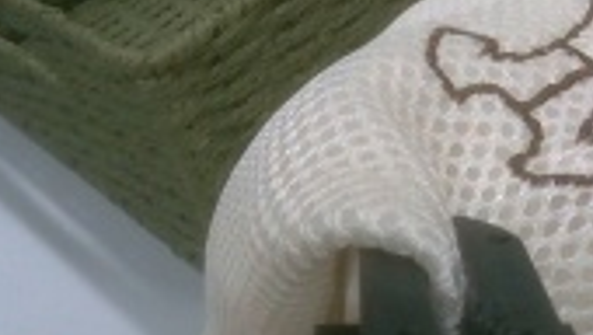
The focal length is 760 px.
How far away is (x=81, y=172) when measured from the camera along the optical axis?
1.229ft

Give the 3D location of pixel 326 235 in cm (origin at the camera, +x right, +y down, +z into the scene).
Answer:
(0.4, 0.9, 10.0)

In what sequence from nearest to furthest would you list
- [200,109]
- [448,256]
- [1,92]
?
[448,256] → [200,109] → [1,92]

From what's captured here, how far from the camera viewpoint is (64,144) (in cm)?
36.9

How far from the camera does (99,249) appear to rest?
350 millimetres

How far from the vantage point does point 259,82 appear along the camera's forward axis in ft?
0.905

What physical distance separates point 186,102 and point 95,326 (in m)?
0.118

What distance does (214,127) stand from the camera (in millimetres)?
270

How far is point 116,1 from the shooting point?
48.7 centimetres

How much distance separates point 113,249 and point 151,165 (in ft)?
0.244

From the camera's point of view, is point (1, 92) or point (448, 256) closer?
point (448, 256)

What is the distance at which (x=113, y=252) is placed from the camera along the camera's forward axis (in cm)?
34.7

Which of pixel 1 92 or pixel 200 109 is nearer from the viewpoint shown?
pixel 200 109

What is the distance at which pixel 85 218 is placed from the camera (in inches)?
14.39

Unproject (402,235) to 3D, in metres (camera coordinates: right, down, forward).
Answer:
(0.013, 0.009, 0.093)

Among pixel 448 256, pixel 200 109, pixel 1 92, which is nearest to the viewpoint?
pixel 448 256

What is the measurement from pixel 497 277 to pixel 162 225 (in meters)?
0.253

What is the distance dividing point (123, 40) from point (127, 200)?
0.484 ft

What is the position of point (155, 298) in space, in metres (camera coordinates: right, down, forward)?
(-0.059, 0.056, 0.324)

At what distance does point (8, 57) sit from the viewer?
35.2 centimetres

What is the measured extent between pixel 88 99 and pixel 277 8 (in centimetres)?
8.3

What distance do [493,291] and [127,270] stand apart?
10.69 inches
